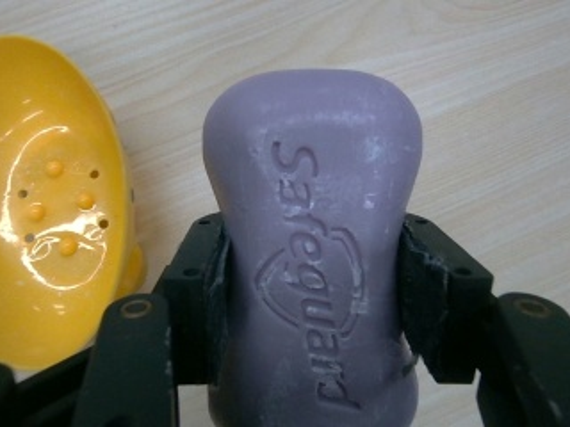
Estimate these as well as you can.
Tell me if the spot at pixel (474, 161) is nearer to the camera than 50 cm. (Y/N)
Y.
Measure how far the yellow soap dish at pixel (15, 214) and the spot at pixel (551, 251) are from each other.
26.6 cm.
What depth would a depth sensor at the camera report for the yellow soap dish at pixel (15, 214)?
16.4 cm.
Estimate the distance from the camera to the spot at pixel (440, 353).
7.4 cm.
